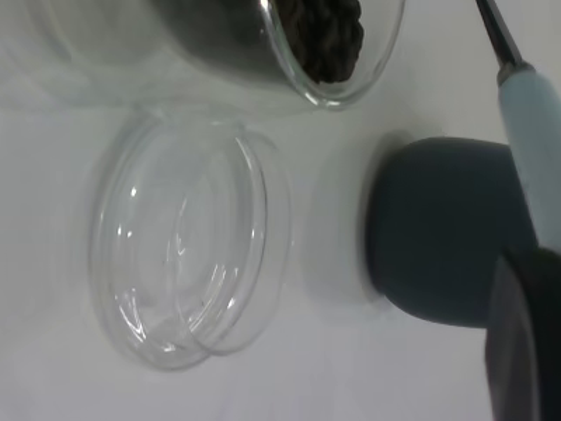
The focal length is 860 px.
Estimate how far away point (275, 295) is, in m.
0.360
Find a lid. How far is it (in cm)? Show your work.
Pixel: (191, 233)
Opposite edges: (175, 368), (205, 123)
Size in pixels = sqrt((205 - 175)**2 + (368 - 123)**2) = 247 px
True size ~ 8.7 cm
Distance = focal length * true size / size in pixels = 860 * 8.7 / 247 = 30.3 cm
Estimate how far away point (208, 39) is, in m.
0.210
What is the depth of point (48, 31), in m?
0.241
